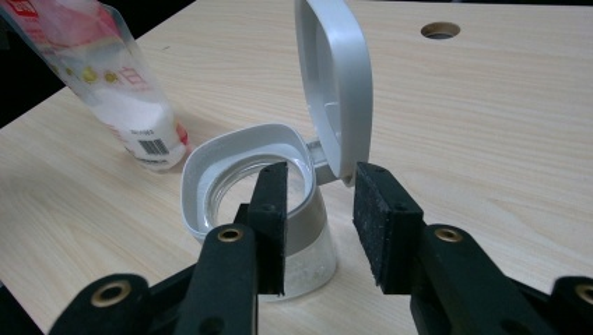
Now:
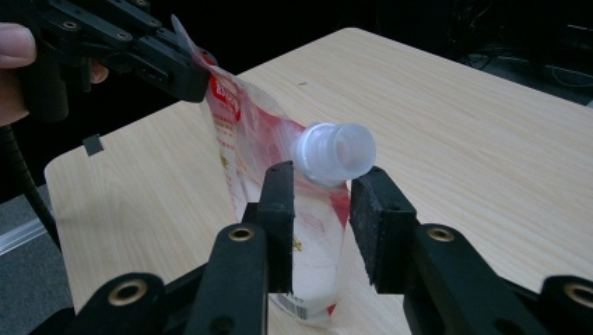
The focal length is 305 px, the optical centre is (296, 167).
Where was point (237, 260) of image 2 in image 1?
on the gripper
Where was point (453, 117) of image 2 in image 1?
[285, 34]
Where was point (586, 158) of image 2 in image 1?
[374, 31]
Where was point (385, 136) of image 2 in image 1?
[233, 62]
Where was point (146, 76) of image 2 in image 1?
moved
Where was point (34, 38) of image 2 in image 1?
out of view
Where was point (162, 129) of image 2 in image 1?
[42, 118]
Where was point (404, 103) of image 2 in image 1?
[248, 36]
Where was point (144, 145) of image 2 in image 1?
[27, 134]
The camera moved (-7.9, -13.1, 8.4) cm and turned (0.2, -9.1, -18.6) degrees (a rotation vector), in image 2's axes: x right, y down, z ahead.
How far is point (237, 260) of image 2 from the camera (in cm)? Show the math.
Match in image 1: it moves with the camera, so can't triangulate
Depth ≈ 6.1 cm
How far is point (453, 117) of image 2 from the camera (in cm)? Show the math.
Match in image 1: (285, 34)
Lens distortion: small
Corrected for the turn = (285, 34) rotated by (-0.2, 9.1, 18.6) degrees = (377, 44)
Disparity in x = 377 - 453 = -76 px
Pixels from centre = 377 - 296 = 81 px
Depth = (focal length * move right - pixels from centre * move ahead) / disparity = (305 * (-7.9) - 81 * 8.4) / (-76) = (-2409.5 - 680.4) / (-76) = -3089.9 / (-76) = 40.7 cm
